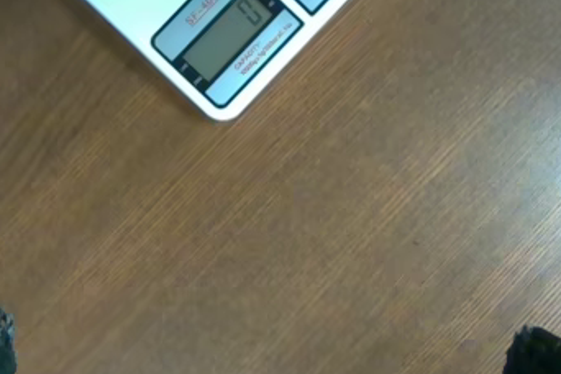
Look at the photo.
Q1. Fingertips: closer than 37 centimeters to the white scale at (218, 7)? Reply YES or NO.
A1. YES

